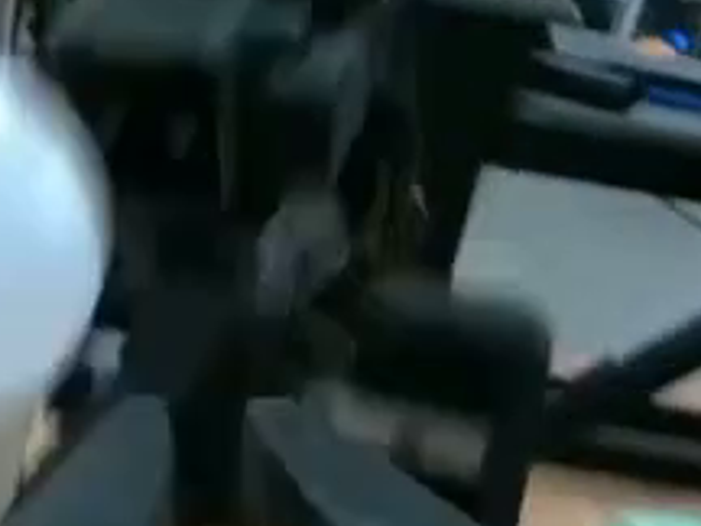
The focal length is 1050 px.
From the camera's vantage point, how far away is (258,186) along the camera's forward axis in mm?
243

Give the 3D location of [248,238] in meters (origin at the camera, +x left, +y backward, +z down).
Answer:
(0.024, -0.245, -0.006)

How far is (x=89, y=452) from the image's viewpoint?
8.5 centimetres

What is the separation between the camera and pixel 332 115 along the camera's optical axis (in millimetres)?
254

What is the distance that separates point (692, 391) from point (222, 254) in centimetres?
53.8

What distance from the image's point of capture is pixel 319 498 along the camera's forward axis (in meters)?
0.081

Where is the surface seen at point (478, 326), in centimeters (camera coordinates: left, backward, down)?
(-2.4, -22.3, 1.3)

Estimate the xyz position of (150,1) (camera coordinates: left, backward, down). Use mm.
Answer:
(48, -248, -63)

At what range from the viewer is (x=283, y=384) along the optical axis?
0.737 feet

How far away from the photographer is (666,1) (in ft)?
17.706

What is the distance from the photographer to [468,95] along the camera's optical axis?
939 millimetres

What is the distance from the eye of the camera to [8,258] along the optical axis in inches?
5.57

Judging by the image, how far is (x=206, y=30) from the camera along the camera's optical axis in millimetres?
231
